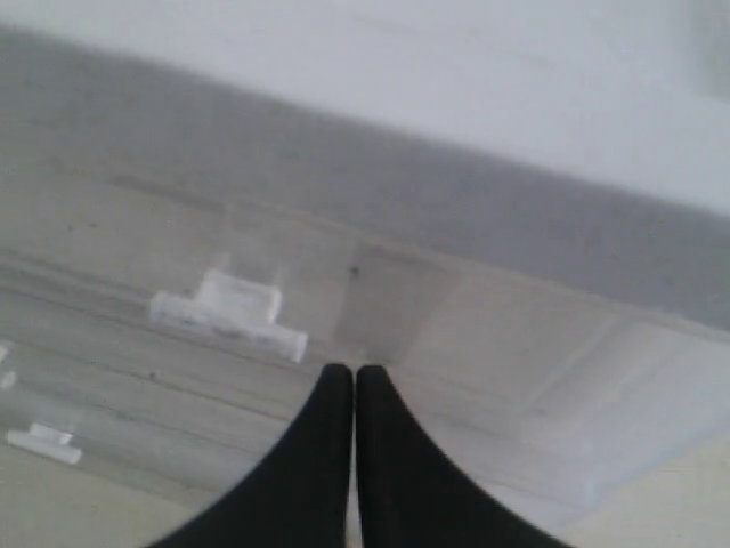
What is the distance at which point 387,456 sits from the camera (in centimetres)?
8.1

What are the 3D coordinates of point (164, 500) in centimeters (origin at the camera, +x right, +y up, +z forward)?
(-9.0, -11.4, 25.9)

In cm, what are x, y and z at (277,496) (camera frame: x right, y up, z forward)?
(-1.0, -3.0, 6.9)

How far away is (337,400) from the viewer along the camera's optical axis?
9.7cm

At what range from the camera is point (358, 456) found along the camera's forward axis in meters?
0.100

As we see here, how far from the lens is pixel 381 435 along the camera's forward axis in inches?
3.41

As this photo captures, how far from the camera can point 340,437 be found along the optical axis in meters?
0.086

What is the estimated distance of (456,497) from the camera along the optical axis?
0.071m

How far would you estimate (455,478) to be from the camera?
3.04 inches

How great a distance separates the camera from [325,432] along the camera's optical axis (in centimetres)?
8.7

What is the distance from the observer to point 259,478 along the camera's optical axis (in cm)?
7.3

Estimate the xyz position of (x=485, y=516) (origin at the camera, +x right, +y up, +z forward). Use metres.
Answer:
(0.014, -0.031, 0.067)
